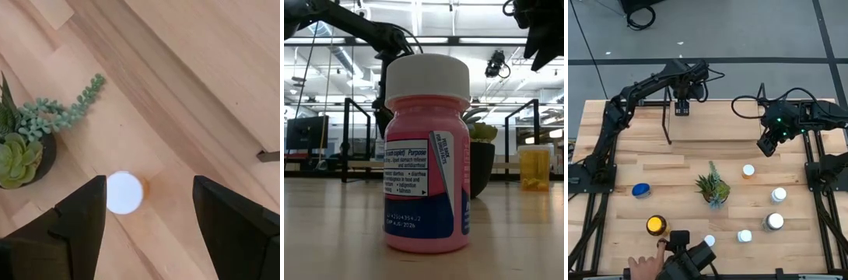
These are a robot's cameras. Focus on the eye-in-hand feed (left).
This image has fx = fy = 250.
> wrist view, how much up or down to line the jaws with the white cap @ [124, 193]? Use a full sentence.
The gripper's vertical error to the white cap @ [124, 193], expressed in its own frame, is 9.0 cm down.
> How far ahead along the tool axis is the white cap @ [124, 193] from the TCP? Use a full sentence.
Looking down the gripper's axis, the fingertips are behind the white cap @ [124, 193] by 13.7 cm.
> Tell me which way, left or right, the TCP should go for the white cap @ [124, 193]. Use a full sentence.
For alignment with the white cap @ [124, 193], the direction of travel is left.
